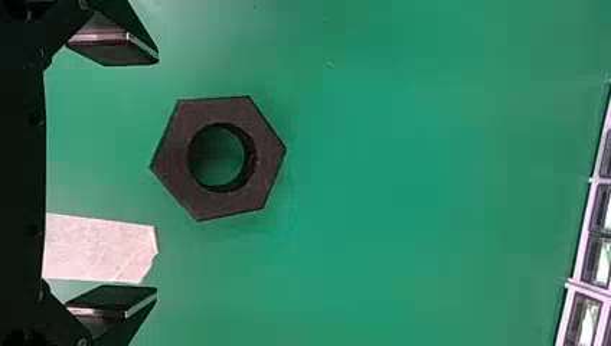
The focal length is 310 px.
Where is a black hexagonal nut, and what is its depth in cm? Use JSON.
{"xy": [211, 202], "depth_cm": 22.5}
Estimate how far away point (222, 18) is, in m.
0.274
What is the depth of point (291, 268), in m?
0.307
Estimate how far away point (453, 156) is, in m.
0.379
